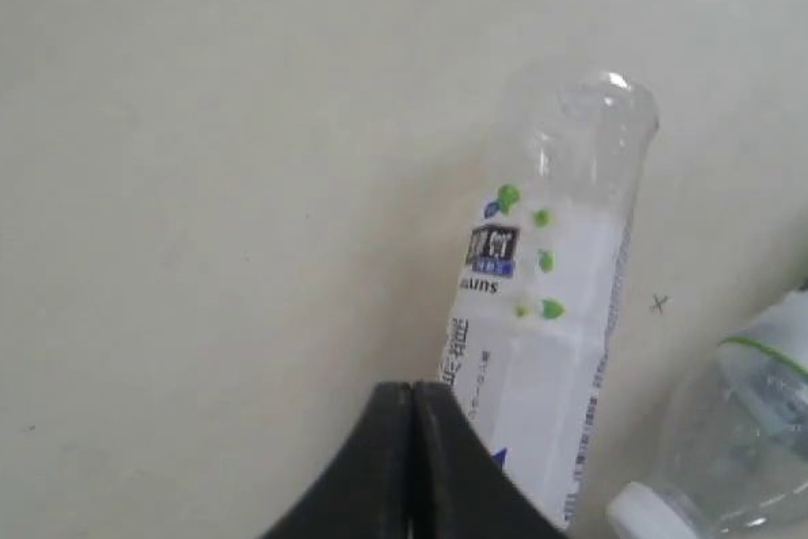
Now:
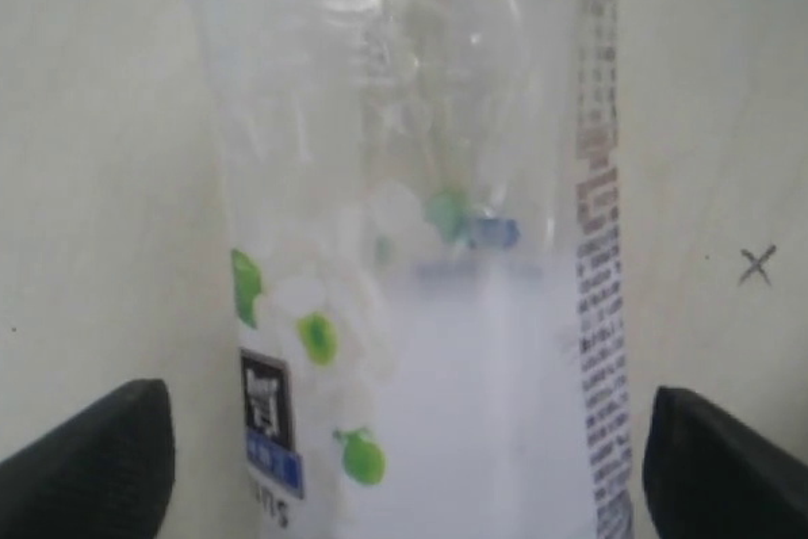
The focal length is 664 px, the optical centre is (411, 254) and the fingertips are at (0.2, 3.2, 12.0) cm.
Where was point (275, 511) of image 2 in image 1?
[488, 288]
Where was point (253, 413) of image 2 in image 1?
[489, 250]
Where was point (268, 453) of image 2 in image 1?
[493, 264]
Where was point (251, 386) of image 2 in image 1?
[493, 238]
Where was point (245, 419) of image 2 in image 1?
[481, 254]
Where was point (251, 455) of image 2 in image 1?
[478, 268]
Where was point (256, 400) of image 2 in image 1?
[493, 244]
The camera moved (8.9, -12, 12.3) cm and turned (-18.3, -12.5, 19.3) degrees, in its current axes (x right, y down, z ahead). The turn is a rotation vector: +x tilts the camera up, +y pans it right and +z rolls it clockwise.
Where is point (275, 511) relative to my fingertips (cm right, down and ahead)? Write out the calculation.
Same point in image 1: (488, 288)
Lens distortion: small
With the camera's turn undone = (488, 288) rotated by (18.3, 12.5, -19.3) degrees = (616, 14)
Shift in y = 14 - 511 = -497 px
Pixels from centre = 14 - 254 = -240 px
Depth = (focal length * move down - pixels from centre * move ahead) / shift = (664 * (-12) - (-240) * 12.3) / (-497) = (-7968 - (-2952)) / (-497) = -5016 / (-497) = 10.1 cm
Right of the camera = (x - centre x) * depth / focal length = (275 - 411) * 10.1 / 664 = -2.1 cm
Down from the camera = (y - centre y) * depth / focal length = (511 - 254) * 10.1 / 664 = 3.9 cm
From the fingertips = (right, down, depth) - fingertips = (-2.1, 3.9, 10.1) - (0.2, 3.2, 12.0) = (-2.3, 0.7, -1.9) cm
Is that point where the fingertips would close? maybe
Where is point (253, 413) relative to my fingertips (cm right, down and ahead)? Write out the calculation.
Same point in image 1: (489, 250)
Lens distortion: small
With the camera's turn undone = (489, 250) rotated by (18.3, 12.5, -19.3) degrees = (606, -29)
Shift in y = -29 - 413 = -442 px
Pixels from centre = -29 - 254 = -283 px
Depth = (focal length * move down - pixels from centre * move ahead) / shift = (664 * (-12) - (-283) * 12.3) / (-442) = (-7968 - (-3480.9)) / (-442) = -4487.1 / (-442) = 10.2 cm
Right of the camera = (x - centre x) * depth / focal length = (253 - 411) * 10.2 / 664 = -2.4 cm
Down from the camera = (y - centre y) * depth / focal length = (413 - 254) * 10.2 / 664 = 2.4 cm
From the fingertips = (right, down, depth) - fingertips = (-2.4, 2.4, 10.2) - (0.2, 3.2, 12.0) = (-2.6, -0.8, -1.8) cm
Is that point where the fingertips would close? maybe
